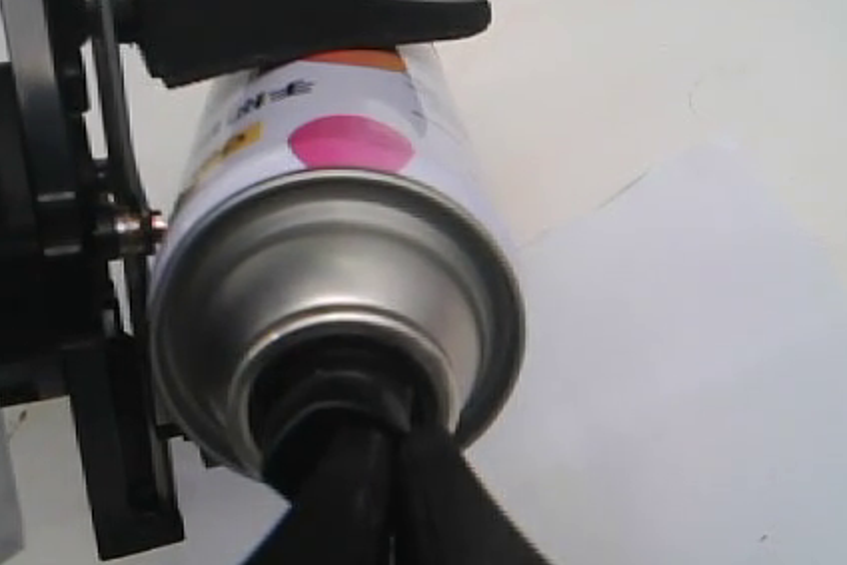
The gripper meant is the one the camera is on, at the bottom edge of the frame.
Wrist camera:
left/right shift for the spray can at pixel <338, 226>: 7 mm to the left.
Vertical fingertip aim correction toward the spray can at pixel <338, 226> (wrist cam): Up.
